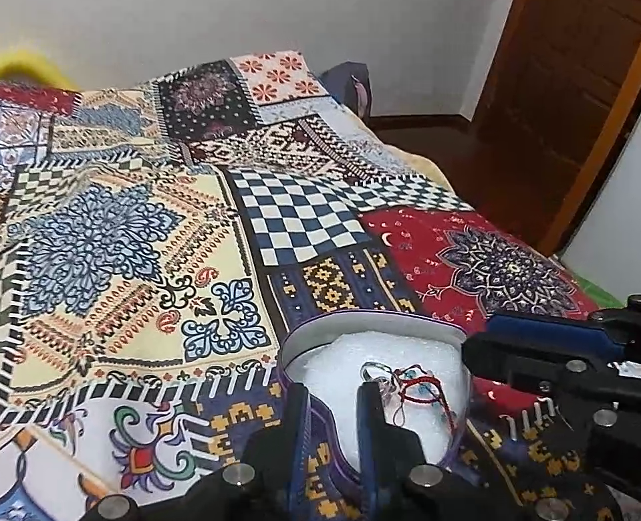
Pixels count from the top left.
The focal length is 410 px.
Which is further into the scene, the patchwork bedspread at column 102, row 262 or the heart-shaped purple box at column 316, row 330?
patchwork bedspread
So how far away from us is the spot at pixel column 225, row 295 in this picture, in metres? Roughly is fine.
0.25
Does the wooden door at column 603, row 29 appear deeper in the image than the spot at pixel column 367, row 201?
Yes
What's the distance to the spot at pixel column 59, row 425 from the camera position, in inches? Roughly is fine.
6
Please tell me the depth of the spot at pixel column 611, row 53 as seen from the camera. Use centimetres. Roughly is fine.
123
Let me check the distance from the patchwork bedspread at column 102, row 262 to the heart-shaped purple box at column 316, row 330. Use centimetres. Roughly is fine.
15
